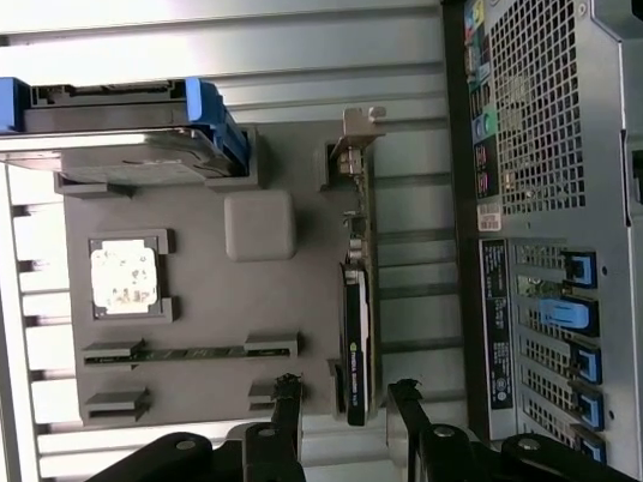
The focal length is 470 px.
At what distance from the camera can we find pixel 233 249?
0.19 meters

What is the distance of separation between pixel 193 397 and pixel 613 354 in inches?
10.34

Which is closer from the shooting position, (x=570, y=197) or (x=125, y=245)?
(x=570, y=197)

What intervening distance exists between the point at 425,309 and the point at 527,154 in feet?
0.45

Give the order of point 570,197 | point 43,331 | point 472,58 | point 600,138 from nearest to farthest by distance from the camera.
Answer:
point 600,138, point 570,197, point 472,58, point 43,331

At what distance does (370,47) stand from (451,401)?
0.857 feet

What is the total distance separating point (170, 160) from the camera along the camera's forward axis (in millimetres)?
226

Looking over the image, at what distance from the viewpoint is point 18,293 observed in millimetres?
335

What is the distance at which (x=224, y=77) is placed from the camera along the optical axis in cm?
33.7

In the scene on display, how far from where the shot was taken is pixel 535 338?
0.971 feet

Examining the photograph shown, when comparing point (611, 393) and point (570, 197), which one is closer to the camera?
point (611, 393)

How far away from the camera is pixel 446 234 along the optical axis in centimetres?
34.1

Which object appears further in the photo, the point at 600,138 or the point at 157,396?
the point at 157,396

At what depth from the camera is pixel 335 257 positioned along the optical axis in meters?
0.34

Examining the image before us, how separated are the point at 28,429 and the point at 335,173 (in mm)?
290

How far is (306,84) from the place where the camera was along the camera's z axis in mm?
338

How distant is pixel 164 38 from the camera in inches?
13.24

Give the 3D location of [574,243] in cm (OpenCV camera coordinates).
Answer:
(11.3, 0.1, 21.1)

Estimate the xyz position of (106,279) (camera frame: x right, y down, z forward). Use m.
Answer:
(-0.145, 0.026, 0.315)

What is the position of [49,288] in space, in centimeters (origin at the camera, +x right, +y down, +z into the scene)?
(-19.6, 3.4, 33.6)

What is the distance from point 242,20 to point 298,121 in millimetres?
82

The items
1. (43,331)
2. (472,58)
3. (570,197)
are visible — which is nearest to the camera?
(570,197)

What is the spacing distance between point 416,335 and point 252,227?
193 millimetres
